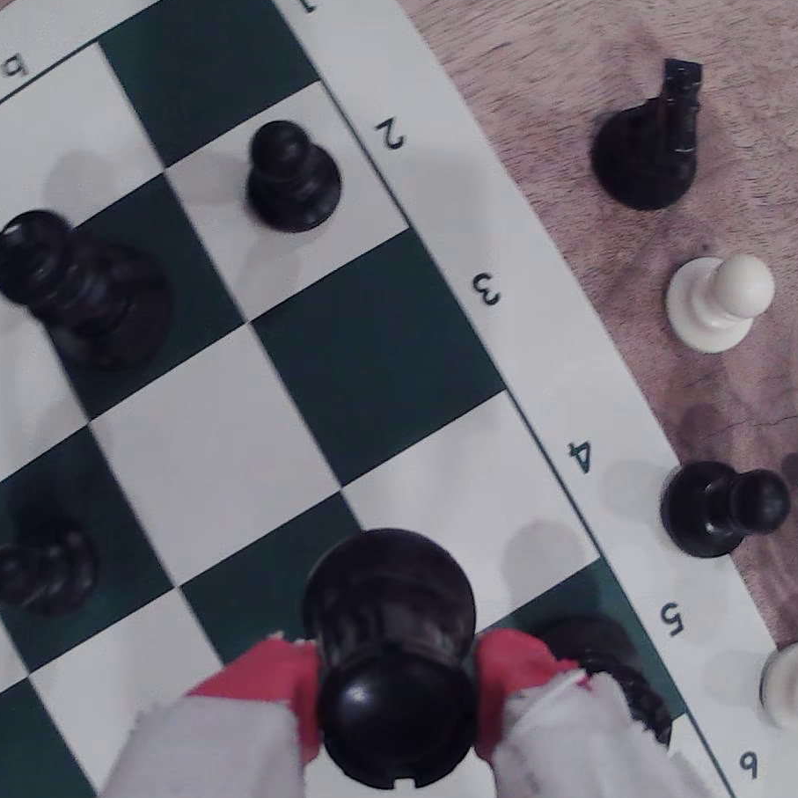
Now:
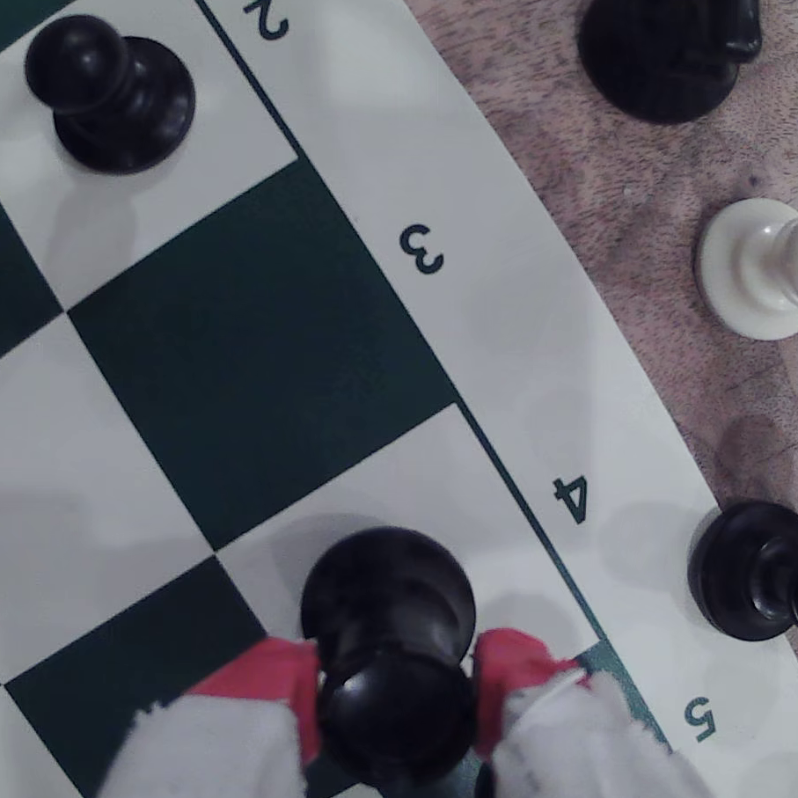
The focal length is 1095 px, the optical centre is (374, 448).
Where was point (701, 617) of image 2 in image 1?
[670, 541]
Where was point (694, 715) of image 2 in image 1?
[667, 616]
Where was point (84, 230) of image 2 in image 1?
[264, 268]
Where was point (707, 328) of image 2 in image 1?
[672, 345]
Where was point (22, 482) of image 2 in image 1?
[209, 437]
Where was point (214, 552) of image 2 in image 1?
[340, 488]
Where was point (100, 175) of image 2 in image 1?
[277, 232]
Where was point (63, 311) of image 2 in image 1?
[247, 322]
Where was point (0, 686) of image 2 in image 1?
[174, 588]
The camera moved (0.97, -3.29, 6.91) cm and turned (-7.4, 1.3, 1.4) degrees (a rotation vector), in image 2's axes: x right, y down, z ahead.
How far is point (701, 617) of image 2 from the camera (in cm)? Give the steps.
Match in image 1: (670, 541)
Lens distortion: too large to triangulate
Depth by eye ≈ 14.1 cm
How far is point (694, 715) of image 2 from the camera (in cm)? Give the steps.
Match in image 1: (667, 616)
Lens distortion: too large to triangulate
Depth by eye ≈ 14.2 cm
